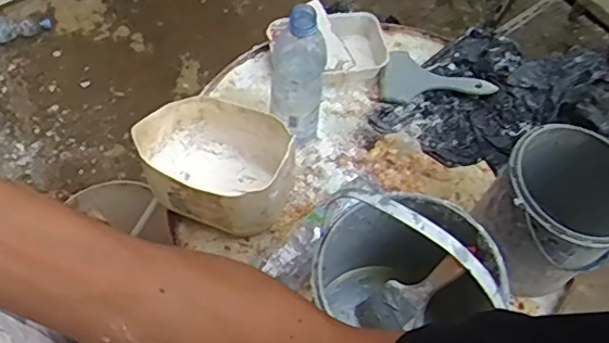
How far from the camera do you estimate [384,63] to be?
3.061 feet

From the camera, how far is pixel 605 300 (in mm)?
1833

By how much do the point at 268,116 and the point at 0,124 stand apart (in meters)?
1.59

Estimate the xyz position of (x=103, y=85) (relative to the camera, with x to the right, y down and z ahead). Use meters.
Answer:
(-0.723, -0.311, 2.174)

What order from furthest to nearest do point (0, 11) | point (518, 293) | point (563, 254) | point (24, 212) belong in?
point (0, 11), point (518, 293), point (563, 254), point (24, 212)

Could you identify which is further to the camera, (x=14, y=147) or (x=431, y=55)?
(x=14, y=147)

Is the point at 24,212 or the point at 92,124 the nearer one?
the point at 24,212

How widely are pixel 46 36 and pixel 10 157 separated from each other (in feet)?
1.81

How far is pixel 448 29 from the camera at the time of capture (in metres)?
2.52

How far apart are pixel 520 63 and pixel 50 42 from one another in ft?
6.08

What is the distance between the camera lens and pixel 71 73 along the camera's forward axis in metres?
2.17

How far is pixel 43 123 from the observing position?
204.6 cm

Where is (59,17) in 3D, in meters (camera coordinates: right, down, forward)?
(-0.942, -0.590, 2.320)

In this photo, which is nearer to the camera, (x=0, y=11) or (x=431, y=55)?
(x=431, y=55)

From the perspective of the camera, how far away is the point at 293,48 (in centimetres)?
71.2

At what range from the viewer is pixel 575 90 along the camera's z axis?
900 mm

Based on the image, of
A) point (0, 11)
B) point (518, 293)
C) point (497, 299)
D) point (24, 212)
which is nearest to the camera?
point (24, 212)

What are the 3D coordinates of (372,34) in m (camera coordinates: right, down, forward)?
(0.111, -0.224, 0.984)

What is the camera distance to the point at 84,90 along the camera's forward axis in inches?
83.93

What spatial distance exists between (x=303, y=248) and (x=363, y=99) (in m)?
0.30

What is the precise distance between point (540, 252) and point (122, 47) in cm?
192.9

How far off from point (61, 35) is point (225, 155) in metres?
1.70

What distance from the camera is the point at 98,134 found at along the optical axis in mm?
2029
